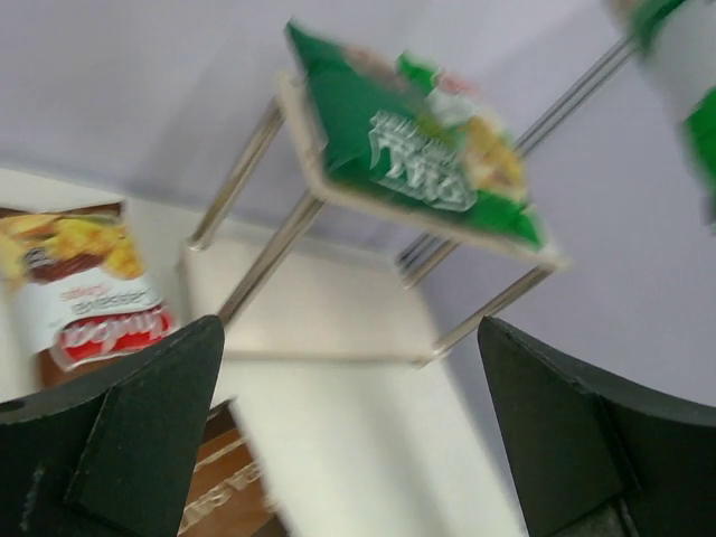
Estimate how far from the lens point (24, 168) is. 0.623 m, roughly.
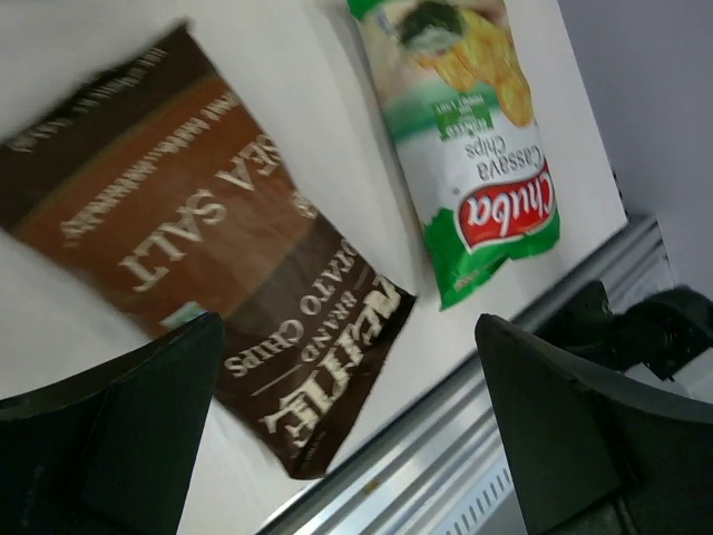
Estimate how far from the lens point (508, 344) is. 0.125 m, roughly.
